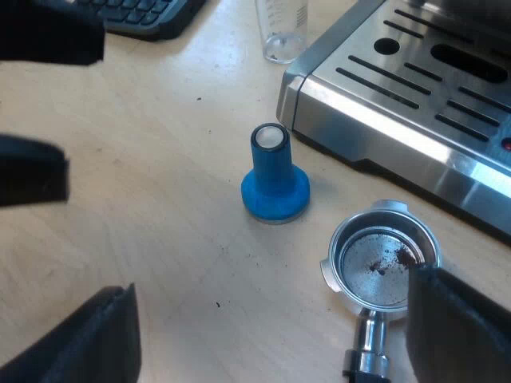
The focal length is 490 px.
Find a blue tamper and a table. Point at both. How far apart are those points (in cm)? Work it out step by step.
Blue tamper: at (274, 179), depth ≈ 32.9 cm
Table: at (160, 238), depth ≈ 35.6 cm
Gap across the image ≈ 9.3 cm
Depth gap = 35.6 - 32.9 = 2.7 cm
Total distance = √(gap across the image² + depth gap²) = √(9.3² + 2.7²) = 9.7 cm
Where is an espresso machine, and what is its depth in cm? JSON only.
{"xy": [416, 88], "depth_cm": 34.3}
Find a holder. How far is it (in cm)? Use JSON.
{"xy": [384, 258], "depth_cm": 28.4}
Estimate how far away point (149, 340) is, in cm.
31.6
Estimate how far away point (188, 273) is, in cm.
33.9
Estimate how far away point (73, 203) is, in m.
0.379
